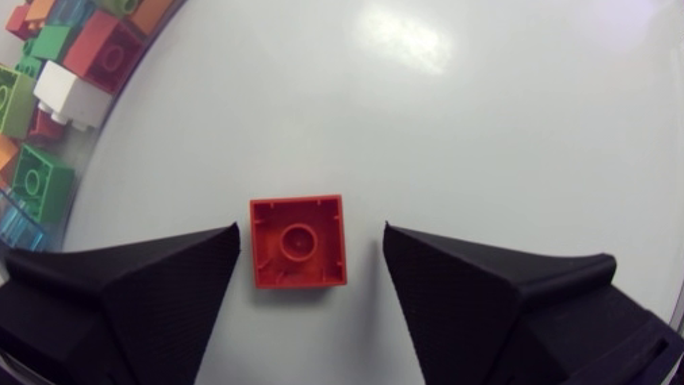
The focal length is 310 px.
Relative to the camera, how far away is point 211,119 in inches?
4.90

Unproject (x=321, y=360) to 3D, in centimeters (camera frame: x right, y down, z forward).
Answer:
(-0.7, 7.6, 12.3)

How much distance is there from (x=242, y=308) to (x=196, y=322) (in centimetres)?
5.0

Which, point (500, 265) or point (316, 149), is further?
point (316, 149)

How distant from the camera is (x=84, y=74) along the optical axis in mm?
89

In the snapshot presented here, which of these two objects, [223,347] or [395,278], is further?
[223,347]

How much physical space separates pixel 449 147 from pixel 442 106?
0.063 ft

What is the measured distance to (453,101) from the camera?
0.428 feet

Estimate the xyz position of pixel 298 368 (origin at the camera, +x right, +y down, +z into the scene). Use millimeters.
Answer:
(-18, 81, 123)

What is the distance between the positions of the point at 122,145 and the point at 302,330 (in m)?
0.12

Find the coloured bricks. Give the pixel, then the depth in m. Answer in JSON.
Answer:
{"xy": [50, 84], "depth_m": 0.086}

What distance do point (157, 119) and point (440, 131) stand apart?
0.13 m

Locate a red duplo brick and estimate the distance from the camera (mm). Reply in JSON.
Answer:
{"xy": [298, 242], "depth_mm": 109}

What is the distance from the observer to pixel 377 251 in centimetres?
12.6

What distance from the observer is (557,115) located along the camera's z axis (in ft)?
0.44

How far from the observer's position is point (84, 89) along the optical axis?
3.74 inches

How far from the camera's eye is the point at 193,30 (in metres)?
0.12

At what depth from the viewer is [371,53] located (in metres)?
0.13
